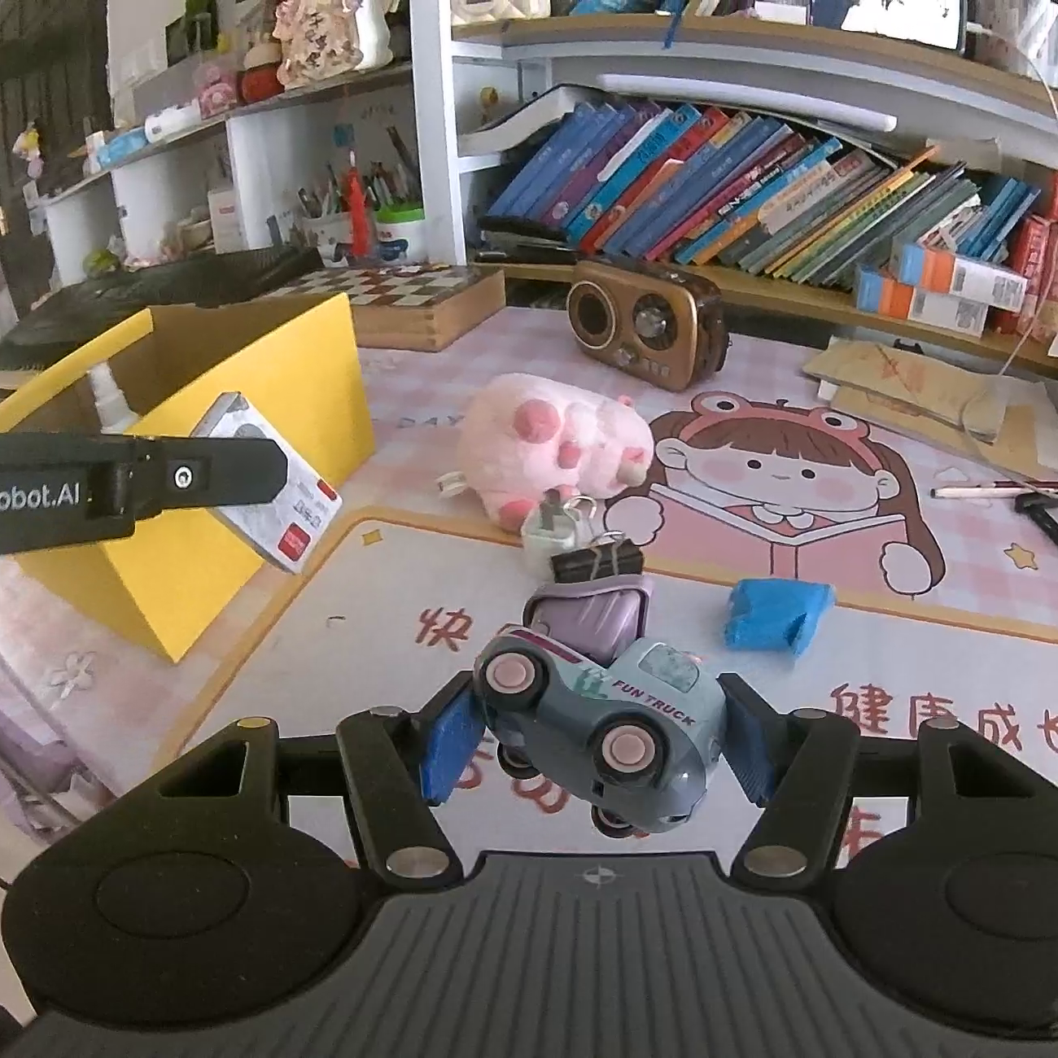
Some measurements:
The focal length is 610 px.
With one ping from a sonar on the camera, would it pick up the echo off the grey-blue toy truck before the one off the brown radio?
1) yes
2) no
1)
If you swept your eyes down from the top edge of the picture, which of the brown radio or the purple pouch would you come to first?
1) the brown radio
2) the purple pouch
1)
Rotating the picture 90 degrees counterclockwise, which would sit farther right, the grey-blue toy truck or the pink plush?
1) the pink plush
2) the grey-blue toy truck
2)
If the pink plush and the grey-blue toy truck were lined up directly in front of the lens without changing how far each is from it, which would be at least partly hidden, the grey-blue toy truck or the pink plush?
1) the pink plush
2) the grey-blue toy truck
1)
